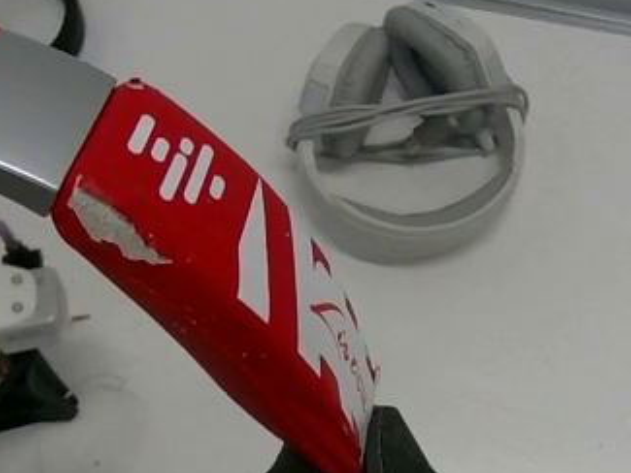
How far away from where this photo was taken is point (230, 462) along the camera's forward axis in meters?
0.560

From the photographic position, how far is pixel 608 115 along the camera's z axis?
64.4 centimetres

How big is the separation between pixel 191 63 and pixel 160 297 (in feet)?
2.181

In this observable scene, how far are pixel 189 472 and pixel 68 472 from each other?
9.4 centimetres

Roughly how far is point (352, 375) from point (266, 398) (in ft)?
0.056

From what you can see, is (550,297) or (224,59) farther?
(224,59)

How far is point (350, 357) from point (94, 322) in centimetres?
54.7

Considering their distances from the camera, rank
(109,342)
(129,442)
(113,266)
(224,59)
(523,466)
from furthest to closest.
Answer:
(224,59)
(109,342)
(129,442)
(523,466)
(113,266)

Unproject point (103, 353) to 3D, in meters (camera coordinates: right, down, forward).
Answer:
(-0.168, 0.094, 0.614)

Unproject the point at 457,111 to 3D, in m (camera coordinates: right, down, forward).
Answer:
(0.110, -0.096, 0.595)

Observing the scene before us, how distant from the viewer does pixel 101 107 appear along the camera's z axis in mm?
95

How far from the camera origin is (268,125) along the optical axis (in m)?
0.687

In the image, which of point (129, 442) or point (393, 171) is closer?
point (129, 442)

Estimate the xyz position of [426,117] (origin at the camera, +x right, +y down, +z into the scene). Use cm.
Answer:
(8.8, -9.3, 61.1)

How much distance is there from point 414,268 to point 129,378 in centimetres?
24.1

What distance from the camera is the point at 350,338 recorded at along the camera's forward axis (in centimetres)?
11.6

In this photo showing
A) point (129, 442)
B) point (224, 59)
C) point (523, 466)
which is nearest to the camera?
point (523, 466)

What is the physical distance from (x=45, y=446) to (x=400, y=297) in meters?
0.297

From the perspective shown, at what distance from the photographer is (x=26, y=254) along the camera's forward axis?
1.526ft

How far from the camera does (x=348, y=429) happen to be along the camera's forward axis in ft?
0.345

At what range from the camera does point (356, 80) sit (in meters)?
0.591

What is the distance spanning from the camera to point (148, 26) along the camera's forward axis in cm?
75.5

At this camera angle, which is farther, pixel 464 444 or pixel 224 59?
pixel 224 59
